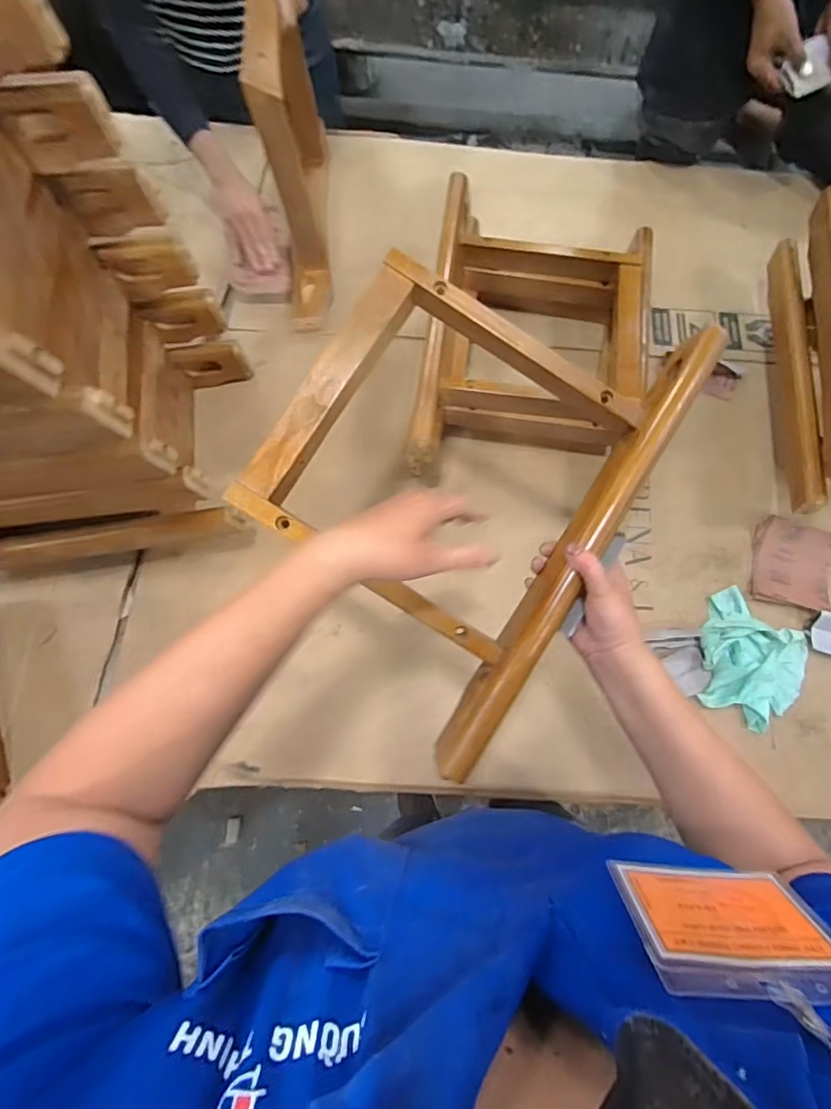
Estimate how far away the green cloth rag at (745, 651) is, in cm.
75.8
